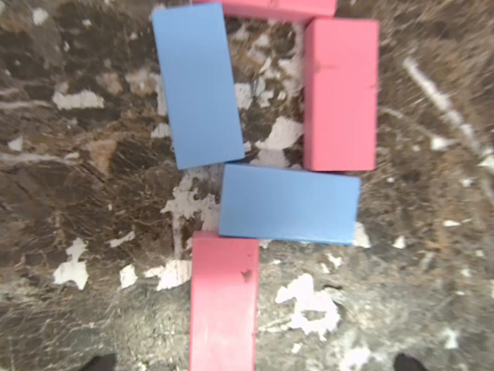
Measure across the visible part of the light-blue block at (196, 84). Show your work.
Actual size ≈ 2.8 cm
Opposite edges: (164, 90), (232, 79)
Size in the image = √((232 - 164)² + (90 - 79)²) = 69 px
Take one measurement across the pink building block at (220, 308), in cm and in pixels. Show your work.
Actual size ≈ 2.8 cm
Opposite edges: (191, 307), (256, 310)
Size in the image = √((256 - 191)² + (310 - 307)²) = 65 px
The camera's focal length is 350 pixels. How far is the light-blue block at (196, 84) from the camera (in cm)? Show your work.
Depth = focal length · actual size / size in the image = 350 · 2.8 / 69 = 14.2 cm
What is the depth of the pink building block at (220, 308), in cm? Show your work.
Depth = focal length · actual size / size in the image = 350 · 2.8 / 65 = 15.1 cm
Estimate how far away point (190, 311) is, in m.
0.150
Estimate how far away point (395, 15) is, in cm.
16.6
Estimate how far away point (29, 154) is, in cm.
15.1
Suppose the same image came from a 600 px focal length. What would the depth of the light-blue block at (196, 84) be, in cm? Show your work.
Depth = focal length · actual size / size in the image = 600 · 2.8 / 69 = 24.3 cm
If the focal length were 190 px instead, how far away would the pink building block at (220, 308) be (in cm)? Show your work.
Depth = focal length · actual size / size in the image = 190 · 2.8 / 65 = 8.2 cm
